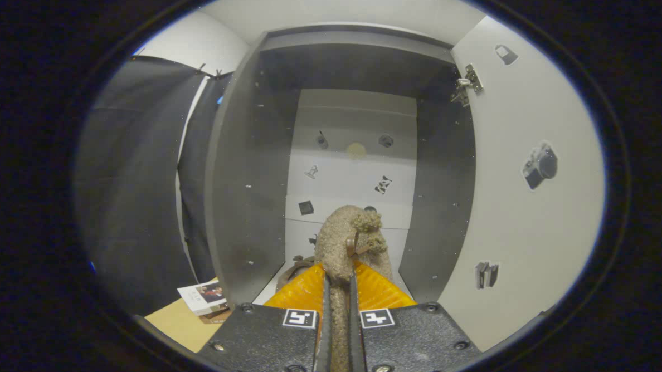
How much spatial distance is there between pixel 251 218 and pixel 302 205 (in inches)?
7.11

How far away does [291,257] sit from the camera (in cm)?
46.1

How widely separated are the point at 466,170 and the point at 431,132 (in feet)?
0.546

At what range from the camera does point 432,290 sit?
0.771 ft

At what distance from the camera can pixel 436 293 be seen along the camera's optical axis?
0.716 ft

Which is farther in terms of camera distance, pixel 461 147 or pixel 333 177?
pixel 333 177

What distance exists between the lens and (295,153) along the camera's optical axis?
449 mm

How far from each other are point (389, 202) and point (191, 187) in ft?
2.969

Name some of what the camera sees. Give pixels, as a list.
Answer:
- black booth cloth (135, 182)
- metal hinge (467, 81)
- light wooden bench (178, 324)
- booklet (203, 297)
- shoe cabinet (241, 171)
- cabinet door (531, 210)

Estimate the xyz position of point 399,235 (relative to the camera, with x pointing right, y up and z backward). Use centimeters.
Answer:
(18.1, -14.9, -43.3)

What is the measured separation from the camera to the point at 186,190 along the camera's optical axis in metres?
0.706

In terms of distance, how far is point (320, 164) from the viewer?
17.57 inches

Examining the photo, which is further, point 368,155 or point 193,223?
point 193,223

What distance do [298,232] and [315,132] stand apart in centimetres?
30.2

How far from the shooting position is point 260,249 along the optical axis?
1.049 feet

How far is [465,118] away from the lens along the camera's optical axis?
206mm

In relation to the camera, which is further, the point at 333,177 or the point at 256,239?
the point at 333,177

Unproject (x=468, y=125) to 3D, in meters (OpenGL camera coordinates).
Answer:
(0.212, 0.111, -0.199)
